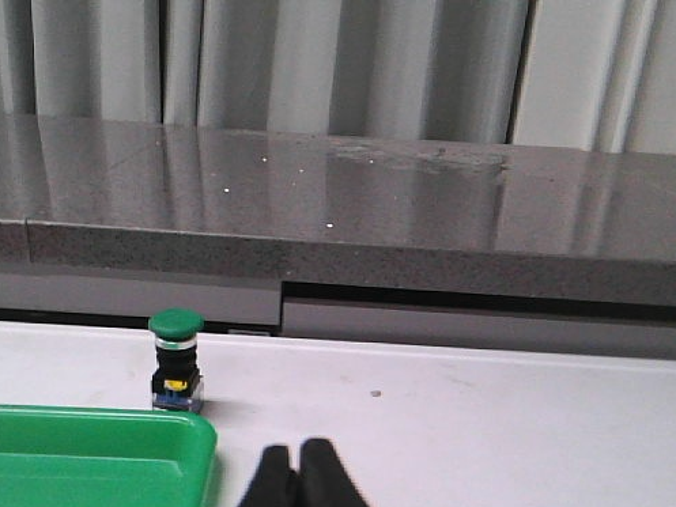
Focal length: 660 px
**Question:** Is the green button at column 174, row 322's pixel x-coordinate less than half the image width? Format: JSON
**Answer:** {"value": "yes"}

**Question:** Nudging the green button at column 174, row 322 sideways with fingers on its left side in the camera's view: away from the gripper or toward the gripper? Format: JSON
**Answer:** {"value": "toward the gripper"}

